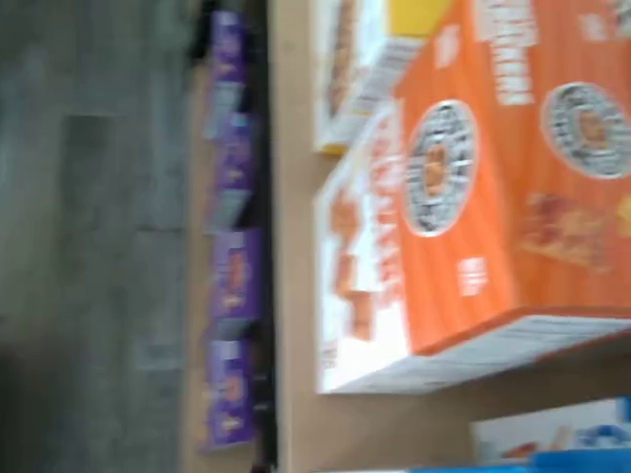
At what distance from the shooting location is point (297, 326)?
1.280ft

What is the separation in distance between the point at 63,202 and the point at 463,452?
93.9 centimetres

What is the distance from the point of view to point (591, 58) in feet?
0.79

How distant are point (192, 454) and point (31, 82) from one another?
78.5 centimetres

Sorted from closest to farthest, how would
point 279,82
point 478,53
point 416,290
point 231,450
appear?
point 478,53 < point 416,290 < point 279,82 < point 231,450

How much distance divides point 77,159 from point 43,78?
19.2 cm

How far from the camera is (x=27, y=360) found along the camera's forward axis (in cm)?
99.3

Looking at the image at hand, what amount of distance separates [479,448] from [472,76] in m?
0.26

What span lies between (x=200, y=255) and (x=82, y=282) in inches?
8.42

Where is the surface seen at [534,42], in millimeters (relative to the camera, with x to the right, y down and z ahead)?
(86, -75, 234)

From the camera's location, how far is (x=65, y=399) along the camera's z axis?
0.99 meters

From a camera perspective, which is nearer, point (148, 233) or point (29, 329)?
point (29, 329)

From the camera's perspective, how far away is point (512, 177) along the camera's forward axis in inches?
8.31

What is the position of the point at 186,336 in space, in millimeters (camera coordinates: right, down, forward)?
(-221, 171, 1021)

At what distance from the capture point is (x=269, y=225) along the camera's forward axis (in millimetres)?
441

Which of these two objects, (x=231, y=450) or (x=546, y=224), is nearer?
(x=546, y=224)

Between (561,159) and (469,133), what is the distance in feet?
0.11

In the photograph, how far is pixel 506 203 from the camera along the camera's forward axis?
20.6 centimetres

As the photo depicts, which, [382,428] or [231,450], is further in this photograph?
[231,450]

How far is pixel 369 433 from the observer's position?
378 millimetres

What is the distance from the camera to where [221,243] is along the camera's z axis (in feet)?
2.86

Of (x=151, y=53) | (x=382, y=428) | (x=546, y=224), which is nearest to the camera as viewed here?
(x=546, y=224)

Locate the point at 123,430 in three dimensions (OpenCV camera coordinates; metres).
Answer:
(-0.318, 0.321, 0.994)
